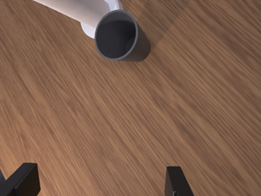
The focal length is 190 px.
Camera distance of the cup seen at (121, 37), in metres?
~0.331 m
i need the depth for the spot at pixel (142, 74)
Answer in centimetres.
~34.3 cm
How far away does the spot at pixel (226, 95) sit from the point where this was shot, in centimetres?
~28.4 cm
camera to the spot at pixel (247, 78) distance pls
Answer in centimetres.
~27.2 cm
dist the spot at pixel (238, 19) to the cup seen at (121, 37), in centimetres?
~18.4 cm
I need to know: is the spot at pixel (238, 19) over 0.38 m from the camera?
nope
